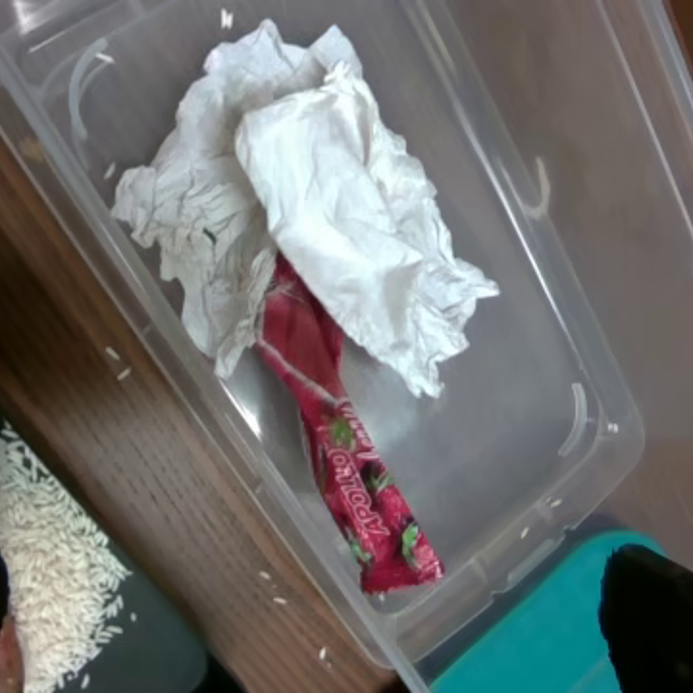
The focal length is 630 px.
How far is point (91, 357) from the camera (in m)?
0.245
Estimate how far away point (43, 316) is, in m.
0.238
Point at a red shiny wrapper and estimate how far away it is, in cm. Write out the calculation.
Pixel: (301, 335)
Opposite edges: (273, 280), (406, 586)
Apparent size = sqrt((406 - 273)**2 + (586 - 280)**2) = 334 px
Actual size ~ 12.4 cm
Distance from the camera = focal length * actual size / apparent size = 630 * 12.4 / 334 = 23.4 cm
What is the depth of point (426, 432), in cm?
30.1
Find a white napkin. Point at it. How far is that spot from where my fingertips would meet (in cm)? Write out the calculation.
Where the fingertips would meet: pixel (304, 569), depth ~ 9.5 cm
White napkin: pixel (280, 154), depth ~ 21.8 cm
Forward = object depth - fingertip depth = 21.8 - 9.5 = 12.3 cm
Right of the fingertips ~ -1.0 cm
Down from the fingertips ~ -10.1 cm
Distance = sqrt(forward**2 + right**2 + down**2) = sqrt(12.3**2 + (-1.0)**2 + (-10.1)**2) = 15.9 cm
